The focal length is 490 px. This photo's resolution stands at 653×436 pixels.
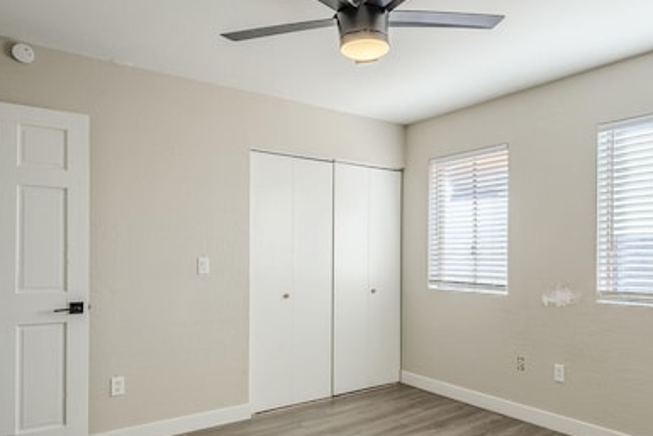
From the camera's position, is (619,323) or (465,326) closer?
(619,323)

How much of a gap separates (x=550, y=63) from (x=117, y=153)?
9.67 feet

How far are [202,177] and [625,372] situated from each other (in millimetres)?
3267

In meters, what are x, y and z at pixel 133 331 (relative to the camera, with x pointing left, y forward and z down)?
(1.29, 3.56, 0.79)

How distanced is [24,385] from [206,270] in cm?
128

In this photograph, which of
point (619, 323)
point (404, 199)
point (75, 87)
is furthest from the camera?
point (404, 199)

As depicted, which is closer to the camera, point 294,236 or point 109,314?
point 109,314

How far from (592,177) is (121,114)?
3231 mm

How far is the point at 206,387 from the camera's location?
12.4 feet

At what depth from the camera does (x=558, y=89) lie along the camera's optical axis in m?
3.49

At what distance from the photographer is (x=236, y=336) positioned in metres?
3.94

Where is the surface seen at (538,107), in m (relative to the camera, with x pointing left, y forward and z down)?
(-1.61, 3.63, -0.83)

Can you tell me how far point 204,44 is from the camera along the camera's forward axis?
3.28 meters

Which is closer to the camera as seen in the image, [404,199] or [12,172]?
[12,172]

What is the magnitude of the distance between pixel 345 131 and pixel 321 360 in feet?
6.81

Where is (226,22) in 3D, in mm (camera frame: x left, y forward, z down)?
(525, 2960, -1063)

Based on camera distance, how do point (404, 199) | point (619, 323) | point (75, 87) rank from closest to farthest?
1. point (619, 323)
2. point (75, 87)
3. point (404, 199)

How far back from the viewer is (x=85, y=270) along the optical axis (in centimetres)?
333

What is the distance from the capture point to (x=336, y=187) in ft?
15.0

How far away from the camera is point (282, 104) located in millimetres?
4272

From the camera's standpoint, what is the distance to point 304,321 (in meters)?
4.34

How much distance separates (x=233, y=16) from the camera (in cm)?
287

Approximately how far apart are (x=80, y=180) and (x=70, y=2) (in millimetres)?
1018
